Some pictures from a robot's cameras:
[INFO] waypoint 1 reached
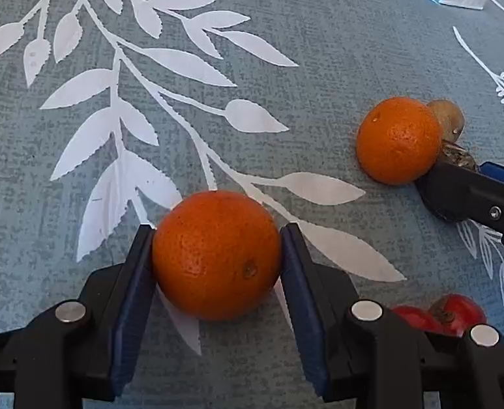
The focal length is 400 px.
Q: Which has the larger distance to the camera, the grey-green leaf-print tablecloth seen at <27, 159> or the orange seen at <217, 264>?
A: The grey-green leaf-print tablecloth
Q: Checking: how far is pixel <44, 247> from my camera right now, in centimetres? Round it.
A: About 12 cm
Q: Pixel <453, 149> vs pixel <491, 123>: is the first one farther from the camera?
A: No
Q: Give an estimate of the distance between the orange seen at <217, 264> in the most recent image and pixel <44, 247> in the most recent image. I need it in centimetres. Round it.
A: About 6 cm
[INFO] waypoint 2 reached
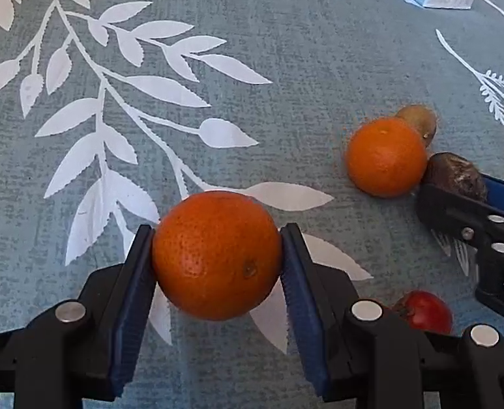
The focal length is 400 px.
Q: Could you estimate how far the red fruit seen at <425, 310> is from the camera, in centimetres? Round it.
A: About 14 cm
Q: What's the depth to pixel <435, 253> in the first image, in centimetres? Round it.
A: About 17 cm
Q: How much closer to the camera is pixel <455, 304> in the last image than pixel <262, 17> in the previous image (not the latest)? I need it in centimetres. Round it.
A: 5 cm
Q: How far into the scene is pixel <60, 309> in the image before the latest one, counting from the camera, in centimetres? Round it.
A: About 8 cm
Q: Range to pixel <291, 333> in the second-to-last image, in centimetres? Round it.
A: About 13 cm
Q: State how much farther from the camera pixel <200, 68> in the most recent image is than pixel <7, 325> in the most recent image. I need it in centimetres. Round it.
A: About 9 cm
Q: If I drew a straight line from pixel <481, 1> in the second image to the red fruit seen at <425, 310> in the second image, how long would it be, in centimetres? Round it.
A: About 43 cm
